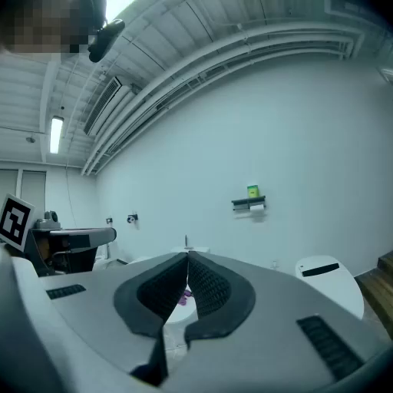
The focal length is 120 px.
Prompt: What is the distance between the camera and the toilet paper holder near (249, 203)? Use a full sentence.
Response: The camera sees the toilet paper holder near (249, 203) at a depth of 103.6 cm.

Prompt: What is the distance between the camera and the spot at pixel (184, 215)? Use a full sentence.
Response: The camera sees the spot at pixel (184, 215) at a depth of 138.9 cm.

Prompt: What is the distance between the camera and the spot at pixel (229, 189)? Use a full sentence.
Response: The camera sees the spot at pixel (229, 189) at a depth of 113.0 cm.

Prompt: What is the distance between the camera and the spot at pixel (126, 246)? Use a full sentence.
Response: The camera sees the spot at pixel (126, 246) at a depth of 210.5 cm.

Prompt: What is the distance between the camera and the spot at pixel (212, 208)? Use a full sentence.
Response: The camera sees the spot at pixel (212, 208) at a depth of 122.1 cm.

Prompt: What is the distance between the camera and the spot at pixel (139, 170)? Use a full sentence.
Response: The camera sees the spot at pixel (139, 170) at a depth of 183.0 cm.

